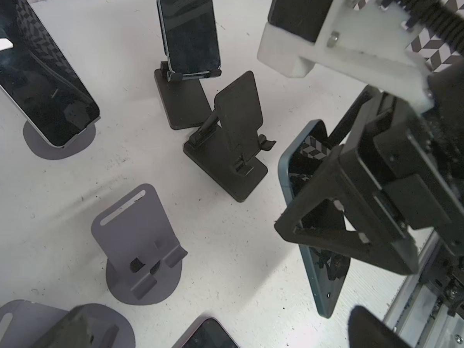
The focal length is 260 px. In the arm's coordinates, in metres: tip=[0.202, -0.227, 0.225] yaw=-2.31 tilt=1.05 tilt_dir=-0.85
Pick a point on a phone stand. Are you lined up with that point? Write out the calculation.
Phone stand: at (132, 230)
Spot straight below the gripper: (170, 333)
Error right in the image ≈ -0.043 m
Error up in the image ≈ 0.068 m
Image right, in the arm's axes = (cos(yaw), sin(yaw)) = (cos(-2.31), sin(-2.31)) = (-0.674, -0.739)
Image up, in the arm's axes = (-sin(yaw), cos(yaw)) = (0.739, -0.674)
Move = error right × image right + error up × image up = -0.043 × (-0.674, -0.739) + 0.068 × (0.739, -0.674) = (0.079, -0.014) m
Goal = tip + move = (0.202, -0.227) + (0.079, -0.014) = (0.281, -0.241) m
Distance to move = √(0.079² + (-0.014)²) = 0.080 m
Lined up (within 0.02 m)? 0.080 ≥ 0.02, so no
